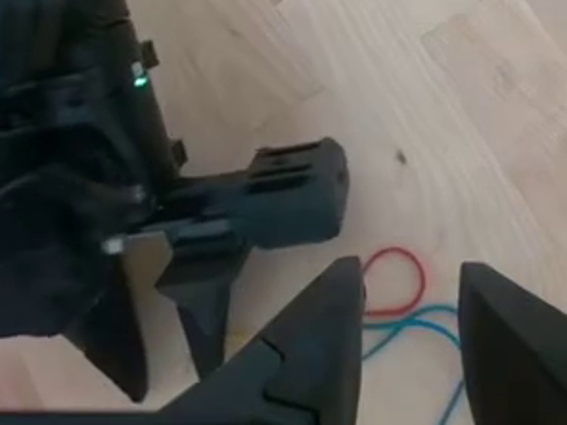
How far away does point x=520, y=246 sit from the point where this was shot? 0.250 metres.
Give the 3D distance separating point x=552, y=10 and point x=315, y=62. 0.106 metres.
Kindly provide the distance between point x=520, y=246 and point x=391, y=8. 0.118 metres.
